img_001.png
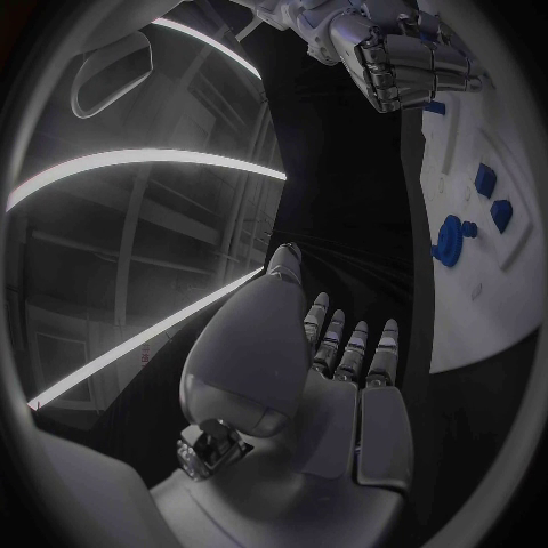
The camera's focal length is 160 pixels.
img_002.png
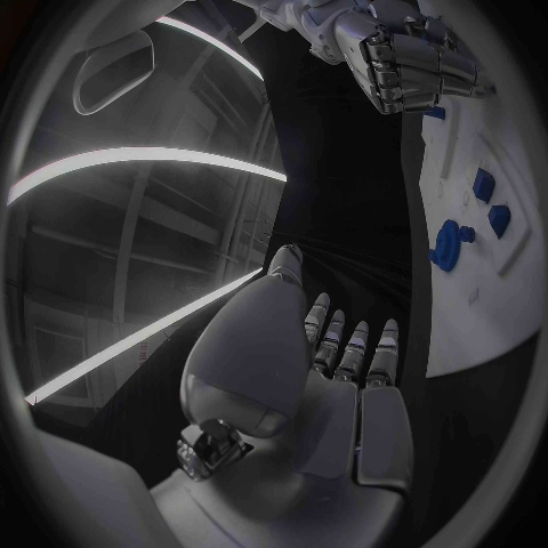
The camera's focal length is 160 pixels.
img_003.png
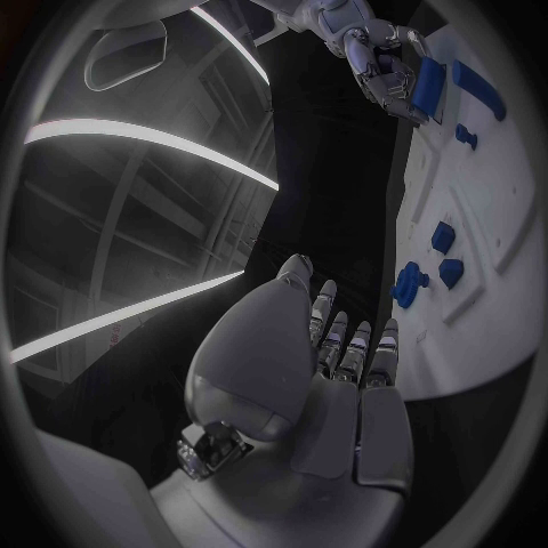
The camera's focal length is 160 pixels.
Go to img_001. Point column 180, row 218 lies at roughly one hundred eighty-six centimetres from the camera.
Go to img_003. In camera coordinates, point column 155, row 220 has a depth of one hundred sixty-eight centimetres.
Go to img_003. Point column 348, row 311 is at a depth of ninety-six centimetres.
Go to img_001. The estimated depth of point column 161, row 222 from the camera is one hundred sixty-six centimetres.
